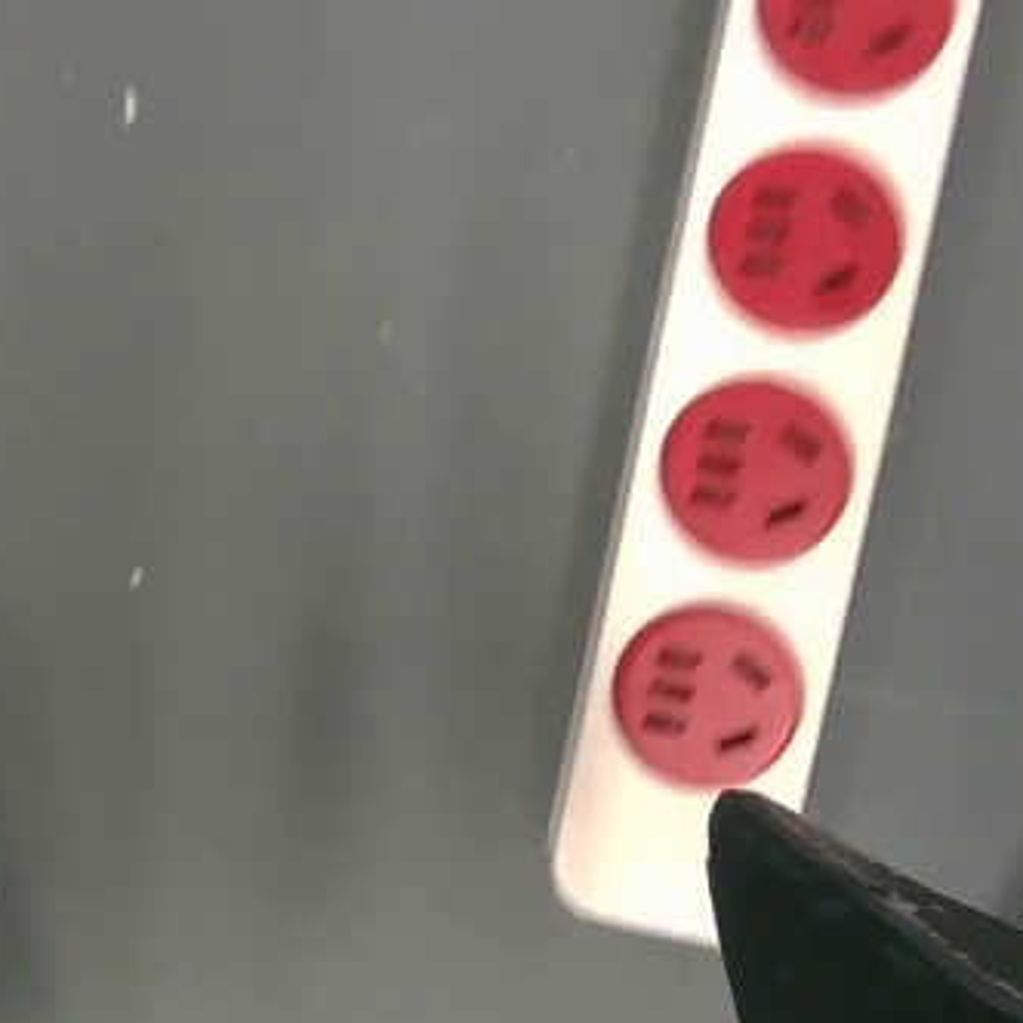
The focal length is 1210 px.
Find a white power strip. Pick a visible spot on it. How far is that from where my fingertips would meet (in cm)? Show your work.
Where the fingertips would meet: at (345, 815), depth ~ 14.9 cm
White power strip: at (851, 1), depth ~ 22.7 cm
Forward = object depth - fingertip depth = 22.7 - 14.9 = 7.8 cm
Right of the fingertips ~ 9.4 cm
Down from the fingertips ~ -14.3 cm
Distance = sqrt(forward**2 + right**2 + down**2) = sqrt(7.8**2 + 9.4**2 + (-14.3)**2) = 18.8 cm
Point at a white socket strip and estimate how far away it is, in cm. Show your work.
Position in the image: (627, 824)
Edge pixels: (648, 378), (885, 431)
Span in the image = sqrt((885 - 648)**2 + (431 - 378)**2) = 243 px
Actual span ~ 4.6 cm
Depth = focal length * actual span / span in the image = 1210 * 4.6 / 243 = 22.9 cm
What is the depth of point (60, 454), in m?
0.282
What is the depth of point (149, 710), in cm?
28.3
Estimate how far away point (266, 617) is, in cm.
27.8
